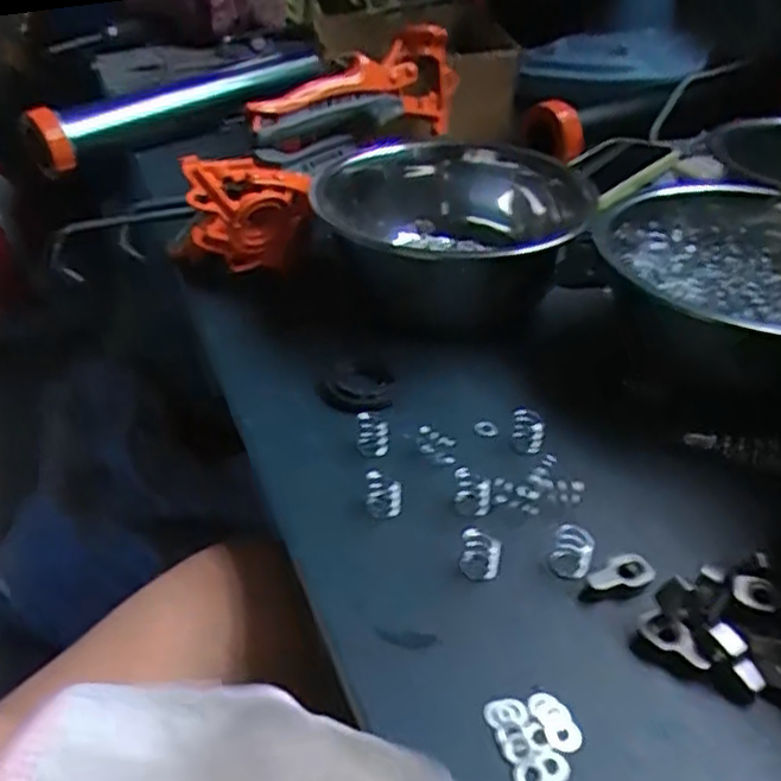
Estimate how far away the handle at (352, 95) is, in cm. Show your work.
Endpoints: (246, 104), (457, 82)
True size ≈ 17.2 cm
Apparent size = sqrt((457 - 246)^2 + (104 - 82)^2) = 212 px
Focal length ≈ 780 px
Distance from the camera = focal length * true size / apparent size = 780 * 17.2 / 212 = 63.3 cm
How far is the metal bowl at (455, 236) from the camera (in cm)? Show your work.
Endpoints: (310, 192), (593, 214)
True size ≈ 19.7 cm
Apparent size = sqrt((593 - 310)^2 + (214 - 192)^2) = 284 px
Distance from the camera = focal length * true size / apparent size = 780 * 19.7 / 284 = 54.1 cm
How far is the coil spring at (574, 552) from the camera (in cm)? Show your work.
Endpoints: (579, 526), (563, 579)
True size ≈ 2.5 cm
Apparent size = sqrt((579 - 563)^2 + (579 - 526)^2) = 55 px
Distance from the camera = focal length * true size / apparent size = 780 * 2.5 / 55 = 35.5 cm
